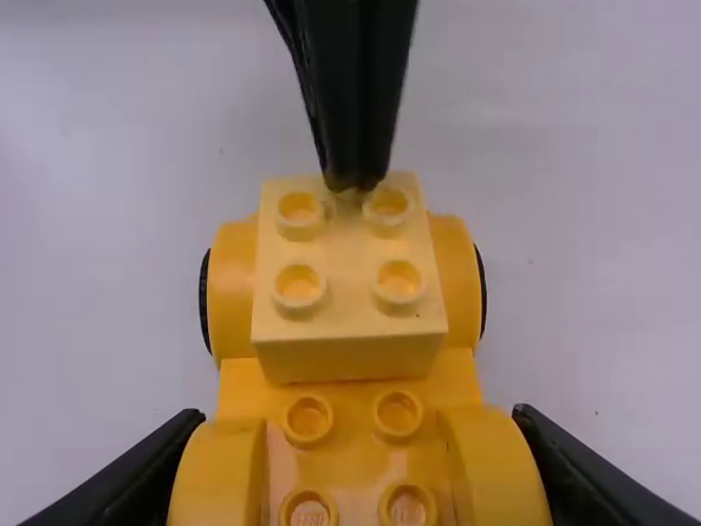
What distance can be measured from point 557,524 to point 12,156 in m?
0.199

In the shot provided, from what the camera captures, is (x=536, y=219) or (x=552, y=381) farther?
(x=536, y=219)

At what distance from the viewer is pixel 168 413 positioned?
109mm

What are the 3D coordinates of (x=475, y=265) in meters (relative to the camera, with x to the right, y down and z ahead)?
(0.027, 0.001, 0.100)

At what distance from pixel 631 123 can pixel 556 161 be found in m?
0.044

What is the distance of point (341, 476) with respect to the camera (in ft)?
0.263

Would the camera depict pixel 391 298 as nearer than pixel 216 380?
Yes

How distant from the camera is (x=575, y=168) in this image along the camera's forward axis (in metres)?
0.164

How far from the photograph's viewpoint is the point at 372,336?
78 mm

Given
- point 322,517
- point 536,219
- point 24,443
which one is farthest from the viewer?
point 536,219

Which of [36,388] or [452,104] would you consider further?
[452,104]

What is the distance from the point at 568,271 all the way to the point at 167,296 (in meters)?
0.116

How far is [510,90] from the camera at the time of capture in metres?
0.194

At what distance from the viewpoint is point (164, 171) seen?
0.162 metres

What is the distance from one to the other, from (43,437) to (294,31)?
0.105 meters

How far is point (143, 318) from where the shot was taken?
12.5 cm

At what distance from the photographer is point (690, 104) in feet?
0.621

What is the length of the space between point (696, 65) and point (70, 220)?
0.266 metres

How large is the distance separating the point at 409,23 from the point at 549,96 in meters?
0.147

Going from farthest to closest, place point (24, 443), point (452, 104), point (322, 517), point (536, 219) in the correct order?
point (452, 104), point (536, 219), point (24, 443), point (322, 517)

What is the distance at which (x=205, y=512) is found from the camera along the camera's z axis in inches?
2.63

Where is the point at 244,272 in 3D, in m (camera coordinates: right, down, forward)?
(-0.022, 0.002, 0.095)

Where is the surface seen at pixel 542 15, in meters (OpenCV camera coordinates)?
(0.100, -0.129, 0.239)
